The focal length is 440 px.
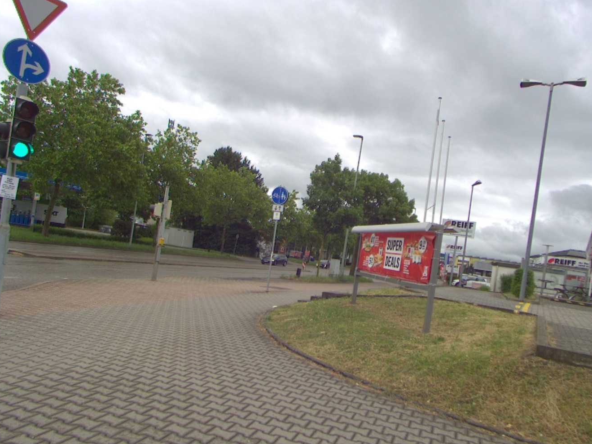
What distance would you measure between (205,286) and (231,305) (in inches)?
185

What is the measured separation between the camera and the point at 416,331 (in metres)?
6.82

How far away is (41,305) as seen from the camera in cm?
771

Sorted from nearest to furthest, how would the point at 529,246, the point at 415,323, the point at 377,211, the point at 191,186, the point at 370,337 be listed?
1. the point at 370,337
2. the point at 415,323
3. the point at 529,246
4. the point at 377,211
5. the point at 191,186

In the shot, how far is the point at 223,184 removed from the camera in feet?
178

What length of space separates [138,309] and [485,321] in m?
6.33

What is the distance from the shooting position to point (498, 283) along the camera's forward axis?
3333 cm

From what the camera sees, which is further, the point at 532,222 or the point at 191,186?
the point at 191,186

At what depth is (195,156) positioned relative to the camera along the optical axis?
45.6 m

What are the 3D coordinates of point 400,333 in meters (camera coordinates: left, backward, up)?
(-1.61, -6.72, -1.65)

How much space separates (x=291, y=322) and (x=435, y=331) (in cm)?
255

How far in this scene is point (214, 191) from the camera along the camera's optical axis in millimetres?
55750

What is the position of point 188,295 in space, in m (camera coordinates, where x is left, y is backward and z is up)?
(2.81, -11.51, -1.85)

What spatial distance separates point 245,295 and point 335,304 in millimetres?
3959

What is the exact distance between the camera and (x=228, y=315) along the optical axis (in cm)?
883

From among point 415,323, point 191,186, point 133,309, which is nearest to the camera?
point 415,323

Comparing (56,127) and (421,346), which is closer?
(421,346)

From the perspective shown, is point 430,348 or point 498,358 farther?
point 430,348

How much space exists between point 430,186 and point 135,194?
75.5 ft

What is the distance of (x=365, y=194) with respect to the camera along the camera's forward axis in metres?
33.5

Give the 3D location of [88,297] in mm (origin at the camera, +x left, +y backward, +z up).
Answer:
(4259, -9035, -1499)

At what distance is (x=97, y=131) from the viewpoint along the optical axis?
2979 centimetres

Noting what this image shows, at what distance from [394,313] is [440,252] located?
6.86 ft
